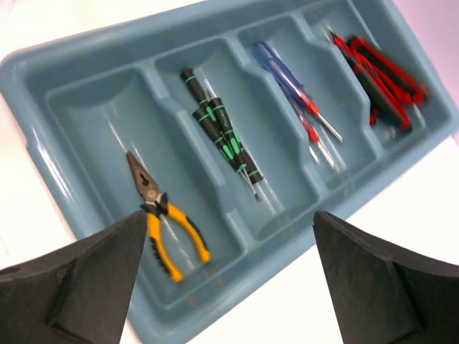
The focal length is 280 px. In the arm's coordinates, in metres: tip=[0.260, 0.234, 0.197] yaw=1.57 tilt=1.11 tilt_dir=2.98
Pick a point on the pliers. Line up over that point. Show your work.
Pliers: pixel (156, 206)
Spot straight below the gripper: (179, 233)
Gap right in the image ~ -0.028 m
Gap up in the image ~ 0.030 m
Image right, in the arm's axes = (cos(yaw), sin(yaw)) = (cos(1.57), sin(1.57)) = (0.001, 1.000)
Image up, in the arm's axes = (-sin(yaw), cos(yaw)) = (-1.000, 0.001)
Move = gap right * image right + gap up * image up = -0.028 * (0.001, 1.000) + 0.030 * (-1.000, 0.001) = (-0.030, -0.028) m
Goal = tip + move = (0.260, 0.234) + (-0.030, -0.028) = (0.230, 0.206) m
Length of the move = sqrt((-0.030)**2 + (-0.028)**2) = 0.041 m
Lined up already (within 0.02 m)? 0.041 >= 0.02, so no
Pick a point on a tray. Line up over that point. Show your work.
Tray: pixel (95, 96)
Spot straight below the gripper: (179, 233)
Gap right in the image ~ -0.103 m
Gap up in the image ~ 0.152 m
Image right, in the arm's axes = (cos(yaw), sin(yaw)) = (cos(1.57), sin(1.57)) = (0.001, 1.000)
Image up, in the arm's axes = (-sin(yaw), cos(yaw)) = (-1.000, 0.001)
Move = gap right * image right + gap up * image up = -0.103 * (0.001, 1.000) + 0.152 * (-1.000, 0.001) = (-0.152, -0.103) m
Goal = tip + move = (0.260, 0.234) + (-0.152, -0.103) = (0.108, 0.131) m
Length of the move = sqrt((-0.152)**2 + (-0.103)**2) = 0.184 m
Lined up already (within 0.02 m)? 0.184 >= 0.02, so no
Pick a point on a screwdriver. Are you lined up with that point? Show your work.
Screwdriver: pixel (265, 55)
Spot straight below the gripper: (179, 233)
Gap right in the image ~ 0.113 m
Gap up in the image ~ 0.251 m
Image right, in the arm's axes = (cos(yaw), sin(yaw)) = (cos(1.57), sin(1.57)) = (0.001, 1.000)
Image up, in the arm's axes = (-sin(yaw), cos(yaw)) = (-1.000, 0.001)
Move = gap right * image right + gap up * image up = 0.113 * (0.001, 1.000) + 0.251 * (-1.000, 0.001) = (-0.251, 0.113) m
Goal = tip + move = (0.260, 0.234) + (-0.251, 0.113) = (0.009, 0.347) m
Length of the move = sqrt((-0.251)**2 + 0.113**2) = 0.275 m
Lined up (within 0.02 m)? 0.275 >= 0.02, so no
